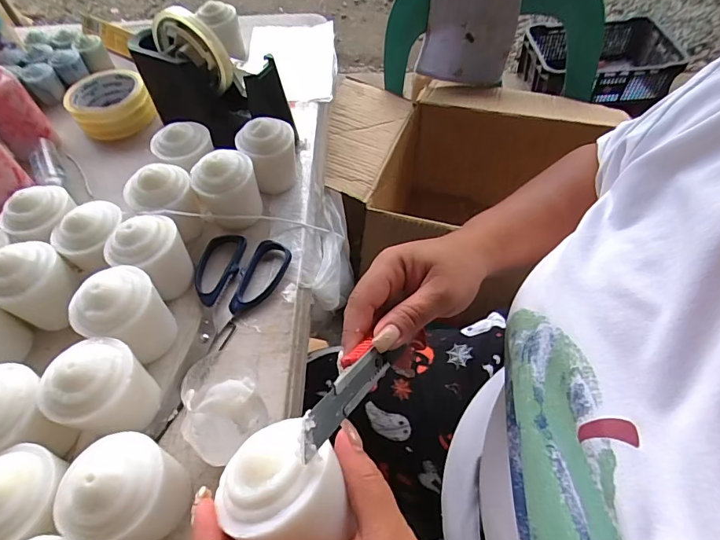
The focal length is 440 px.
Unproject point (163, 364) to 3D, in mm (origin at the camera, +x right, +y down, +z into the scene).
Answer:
(-158, 76, 362)

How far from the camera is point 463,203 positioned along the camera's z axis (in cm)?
89.1

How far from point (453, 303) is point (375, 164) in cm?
40.1

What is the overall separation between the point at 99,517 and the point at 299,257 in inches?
9.50

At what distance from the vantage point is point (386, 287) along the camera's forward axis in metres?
0.28

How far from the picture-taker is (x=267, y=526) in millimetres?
186

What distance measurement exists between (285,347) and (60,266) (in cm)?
19.4

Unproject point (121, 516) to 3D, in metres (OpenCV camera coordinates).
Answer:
(-0.128, 0.132, 0.243)

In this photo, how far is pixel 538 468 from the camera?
0.23 meters

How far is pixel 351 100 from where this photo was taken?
71.0cm

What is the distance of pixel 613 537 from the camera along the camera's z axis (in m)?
0.18

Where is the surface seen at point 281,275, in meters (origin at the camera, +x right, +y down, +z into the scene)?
(-0.072, 0.005, 0.402)

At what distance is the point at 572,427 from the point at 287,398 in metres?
0.21

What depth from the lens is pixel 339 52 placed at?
208.3cm

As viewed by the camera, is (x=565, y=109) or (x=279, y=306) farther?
(x=565, y=109)

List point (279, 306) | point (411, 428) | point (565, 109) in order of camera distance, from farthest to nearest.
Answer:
point (565, 109) > point (411, 428) > point (279, 306)

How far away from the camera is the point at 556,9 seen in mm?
679

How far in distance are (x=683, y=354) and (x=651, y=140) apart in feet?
0.48

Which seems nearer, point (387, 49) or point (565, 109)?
point (565, 109)

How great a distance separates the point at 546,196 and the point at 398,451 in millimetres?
289

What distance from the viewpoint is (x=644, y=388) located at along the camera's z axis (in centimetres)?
20.3

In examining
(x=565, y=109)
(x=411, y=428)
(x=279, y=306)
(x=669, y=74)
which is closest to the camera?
(x=279, y=306)

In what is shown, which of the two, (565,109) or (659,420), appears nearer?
(659,420)
